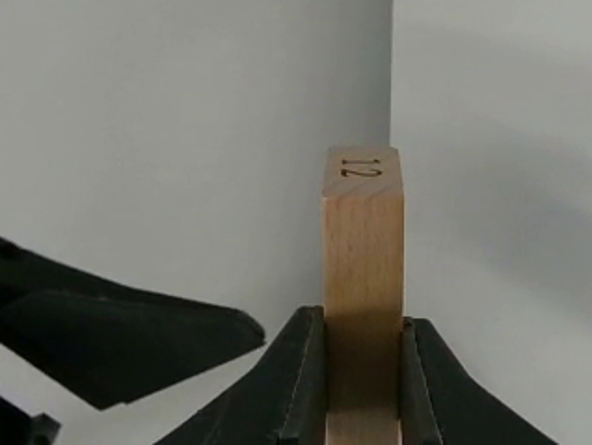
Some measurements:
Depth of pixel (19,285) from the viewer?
22.7 cm

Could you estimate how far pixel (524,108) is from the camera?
46.1 cm

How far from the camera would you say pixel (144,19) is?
65.1 cm

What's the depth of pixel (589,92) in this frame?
40.3 cm

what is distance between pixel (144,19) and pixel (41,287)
46.9 cm

